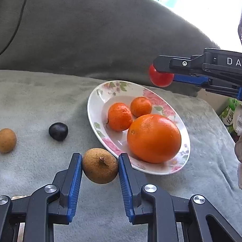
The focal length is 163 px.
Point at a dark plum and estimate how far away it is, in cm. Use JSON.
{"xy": [58, 131], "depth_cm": 19.1}
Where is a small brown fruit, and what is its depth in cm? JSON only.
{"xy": [6, 140], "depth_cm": 15.4}
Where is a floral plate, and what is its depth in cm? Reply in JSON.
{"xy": [96, 109], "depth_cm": 22.6}
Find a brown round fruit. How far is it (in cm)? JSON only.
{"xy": [100, 165], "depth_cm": 10.9}
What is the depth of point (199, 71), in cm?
12.5
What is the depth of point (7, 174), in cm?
14.6
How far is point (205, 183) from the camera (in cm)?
22.5
